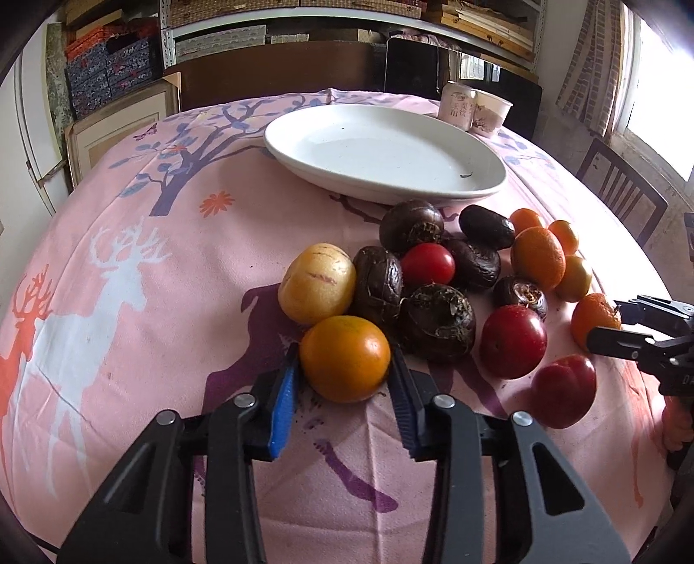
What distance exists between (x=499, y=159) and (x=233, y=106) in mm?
470

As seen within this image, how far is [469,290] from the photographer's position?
157 mm

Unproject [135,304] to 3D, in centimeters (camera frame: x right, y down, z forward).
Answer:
(-13.7, 1.3, 13.7)

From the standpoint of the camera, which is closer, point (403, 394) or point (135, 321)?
point (403, 394)

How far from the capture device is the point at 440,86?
191.1 cm

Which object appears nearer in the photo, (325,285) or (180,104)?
(325,285)

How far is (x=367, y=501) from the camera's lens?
0.085 m

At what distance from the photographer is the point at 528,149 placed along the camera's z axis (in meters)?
0.369

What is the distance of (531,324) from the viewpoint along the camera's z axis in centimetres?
10.5

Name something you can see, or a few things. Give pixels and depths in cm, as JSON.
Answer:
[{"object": "smooth orange fruit", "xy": [345, 358], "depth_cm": 9.5}]

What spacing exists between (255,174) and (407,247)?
168 mm

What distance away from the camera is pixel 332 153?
0.258 meters

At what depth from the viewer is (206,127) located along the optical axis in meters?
0.334

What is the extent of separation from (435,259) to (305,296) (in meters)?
0.078

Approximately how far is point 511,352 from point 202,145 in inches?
15.48

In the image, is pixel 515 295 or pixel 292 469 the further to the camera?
pixel 515 295

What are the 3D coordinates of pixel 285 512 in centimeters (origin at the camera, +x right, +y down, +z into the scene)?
(-2.4, 9.5, 8.0)

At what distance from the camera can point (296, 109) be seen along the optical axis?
38.5 centimetres
